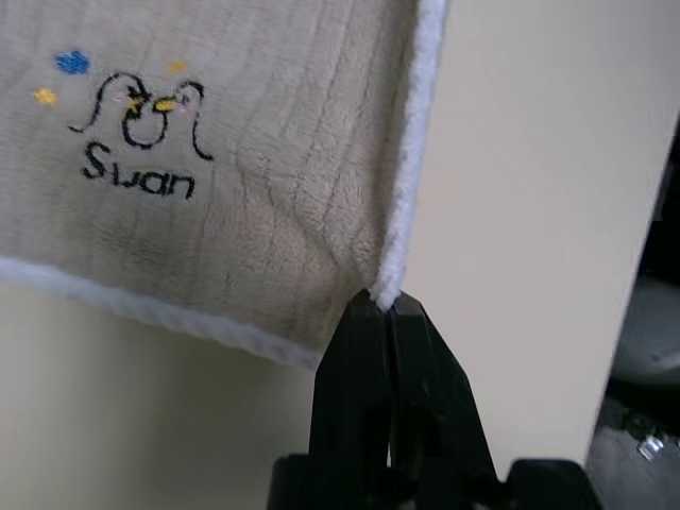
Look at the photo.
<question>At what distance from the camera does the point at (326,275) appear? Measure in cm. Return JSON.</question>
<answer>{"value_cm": 16.8}</answer>
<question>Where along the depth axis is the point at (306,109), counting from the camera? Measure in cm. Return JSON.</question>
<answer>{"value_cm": 17.4}</answer>
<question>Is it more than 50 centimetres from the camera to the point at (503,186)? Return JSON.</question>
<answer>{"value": false}</answer>
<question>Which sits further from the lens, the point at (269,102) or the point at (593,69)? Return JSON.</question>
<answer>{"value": "point at (593,69)"}</answer>
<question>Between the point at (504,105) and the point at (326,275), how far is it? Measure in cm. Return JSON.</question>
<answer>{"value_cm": 11.9}</answer>
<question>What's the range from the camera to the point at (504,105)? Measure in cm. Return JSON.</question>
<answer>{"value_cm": 19.7}</answer>
